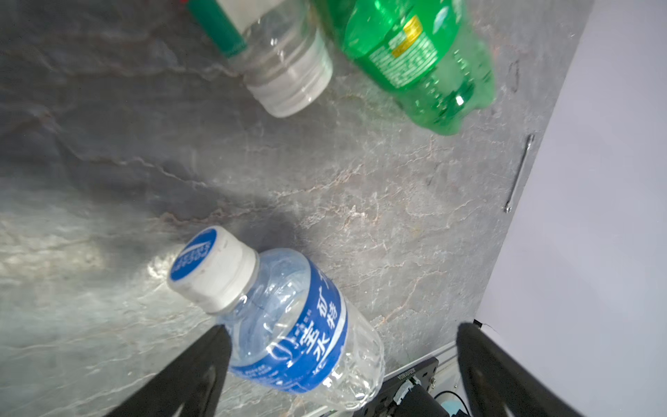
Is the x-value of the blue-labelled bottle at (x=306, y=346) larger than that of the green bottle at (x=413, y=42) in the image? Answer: no
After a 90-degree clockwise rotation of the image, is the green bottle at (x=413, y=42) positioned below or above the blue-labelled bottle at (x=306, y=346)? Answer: below
